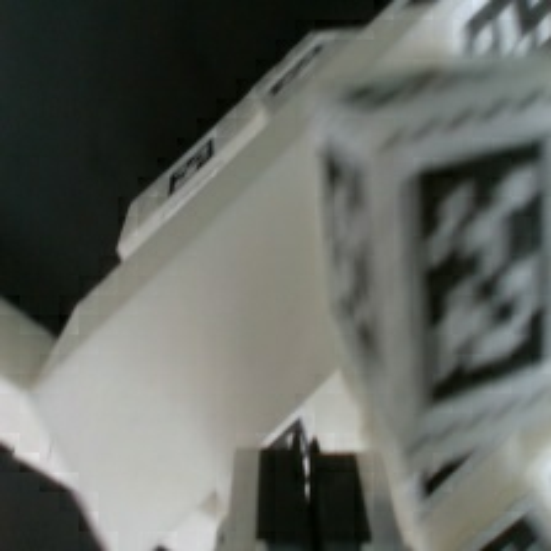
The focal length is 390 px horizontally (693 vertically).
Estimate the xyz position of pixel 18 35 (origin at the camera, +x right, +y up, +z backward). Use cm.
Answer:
(-11.2, 5.7, -16.6)

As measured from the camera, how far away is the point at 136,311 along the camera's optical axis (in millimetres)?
106

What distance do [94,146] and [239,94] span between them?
6.8 centimetres

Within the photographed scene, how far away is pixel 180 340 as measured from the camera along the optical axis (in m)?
0.11

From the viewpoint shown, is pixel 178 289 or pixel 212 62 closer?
pixel 178 289

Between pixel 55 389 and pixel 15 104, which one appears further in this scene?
pixel 15 104

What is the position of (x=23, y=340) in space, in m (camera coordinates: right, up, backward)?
(-0.124, -0.019, -0.188)

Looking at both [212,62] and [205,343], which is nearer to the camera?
[205,343]

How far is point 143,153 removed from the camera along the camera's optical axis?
0.18 metres

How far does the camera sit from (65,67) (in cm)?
17.0

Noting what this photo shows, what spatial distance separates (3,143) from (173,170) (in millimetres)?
79

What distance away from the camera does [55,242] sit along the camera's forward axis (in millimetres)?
188

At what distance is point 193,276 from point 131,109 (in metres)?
0.09

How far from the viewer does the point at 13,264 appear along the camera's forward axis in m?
0.19

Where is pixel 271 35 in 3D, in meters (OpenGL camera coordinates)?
(-0.003, 0.057, -0.167)

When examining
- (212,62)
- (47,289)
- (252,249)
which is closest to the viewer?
(252,249)

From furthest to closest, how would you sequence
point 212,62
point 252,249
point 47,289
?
1. point 47,289
2. point 212,62
3. point 252,249

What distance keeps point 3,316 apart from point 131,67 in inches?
3.73

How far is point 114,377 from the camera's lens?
11.1cm

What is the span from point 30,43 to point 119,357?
0.358 feet

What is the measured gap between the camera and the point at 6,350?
18.3 cm

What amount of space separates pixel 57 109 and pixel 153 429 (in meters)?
0.11

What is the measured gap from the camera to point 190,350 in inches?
4.30
